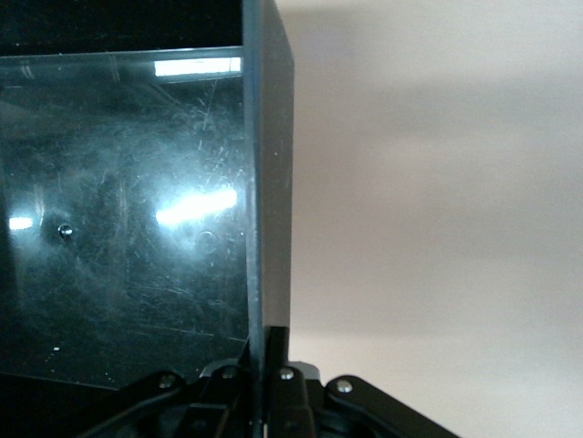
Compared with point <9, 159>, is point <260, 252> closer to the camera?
yes

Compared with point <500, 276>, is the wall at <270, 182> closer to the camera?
yes

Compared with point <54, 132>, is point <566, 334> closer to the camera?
no

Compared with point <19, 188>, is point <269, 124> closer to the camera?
yes

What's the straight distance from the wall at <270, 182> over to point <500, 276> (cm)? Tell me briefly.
~23.1 centimetres

